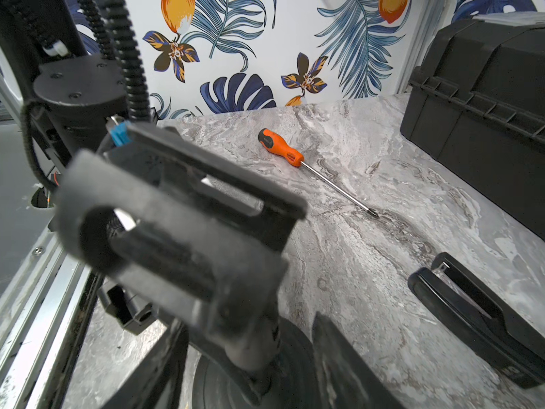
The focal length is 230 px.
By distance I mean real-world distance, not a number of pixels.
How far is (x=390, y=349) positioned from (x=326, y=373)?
17.4cm

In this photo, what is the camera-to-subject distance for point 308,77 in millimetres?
655

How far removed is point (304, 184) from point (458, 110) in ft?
0.823

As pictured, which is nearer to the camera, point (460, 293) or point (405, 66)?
point (460, 293)

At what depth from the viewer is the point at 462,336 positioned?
226 millimetres

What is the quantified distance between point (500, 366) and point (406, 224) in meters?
0.156

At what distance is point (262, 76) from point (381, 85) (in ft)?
1.221

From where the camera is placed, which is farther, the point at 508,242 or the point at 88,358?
the point at 508,242

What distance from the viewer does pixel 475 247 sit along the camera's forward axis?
0.307 meters

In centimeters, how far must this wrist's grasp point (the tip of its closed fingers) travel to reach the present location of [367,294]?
19.8

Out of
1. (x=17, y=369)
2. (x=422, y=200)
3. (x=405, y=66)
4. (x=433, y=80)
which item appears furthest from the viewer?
(x=405, y=66)

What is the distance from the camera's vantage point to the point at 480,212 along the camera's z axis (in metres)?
0.350

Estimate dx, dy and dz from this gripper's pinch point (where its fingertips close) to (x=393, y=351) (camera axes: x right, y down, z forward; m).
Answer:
(0.116, 0.075, 0.125)

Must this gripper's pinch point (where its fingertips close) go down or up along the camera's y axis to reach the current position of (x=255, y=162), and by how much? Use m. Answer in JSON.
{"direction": "up", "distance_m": 0.123}

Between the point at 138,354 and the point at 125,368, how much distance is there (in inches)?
0.52

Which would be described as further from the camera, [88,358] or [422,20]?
[422,20]

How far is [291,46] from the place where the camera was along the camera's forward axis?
59.6cm

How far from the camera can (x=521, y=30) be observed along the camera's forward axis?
12.40 inches

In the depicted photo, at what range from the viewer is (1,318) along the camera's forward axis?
0.216 m

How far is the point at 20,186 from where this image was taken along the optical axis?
1.172ft

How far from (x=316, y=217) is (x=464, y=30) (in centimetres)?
34.3

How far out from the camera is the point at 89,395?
0.606ft

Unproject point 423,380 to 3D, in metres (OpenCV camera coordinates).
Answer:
(0.125, 0.137, 0.207)

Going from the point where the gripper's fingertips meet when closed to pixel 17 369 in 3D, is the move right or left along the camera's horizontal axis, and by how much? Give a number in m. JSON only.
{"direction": "left", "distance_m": 0.225}

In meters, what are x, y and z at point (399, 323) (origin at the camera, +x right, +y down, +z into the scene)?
(0.123, 0.109, 0.238)

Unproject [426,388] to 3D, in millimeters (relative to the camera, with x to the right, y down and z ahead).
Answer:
(126, 141, 204)

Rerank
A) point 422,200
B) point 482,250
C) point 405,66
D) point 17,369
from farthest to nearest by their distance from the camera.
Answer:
point 405,66 > point 422,200 > point 482,250 > point 17,369
